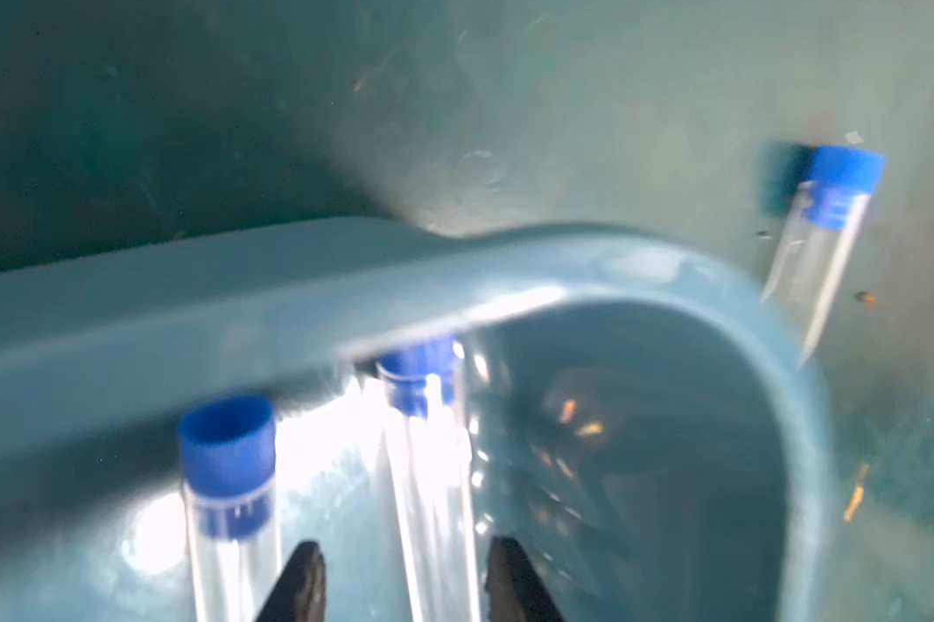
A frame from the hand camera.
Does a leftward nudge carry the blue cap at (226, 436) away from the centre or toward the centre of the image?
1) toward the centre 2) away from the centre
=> 2)
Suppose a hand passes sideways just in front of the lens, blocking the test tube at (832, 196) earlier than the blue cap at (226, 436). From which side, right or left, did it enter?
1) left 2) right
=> 2)
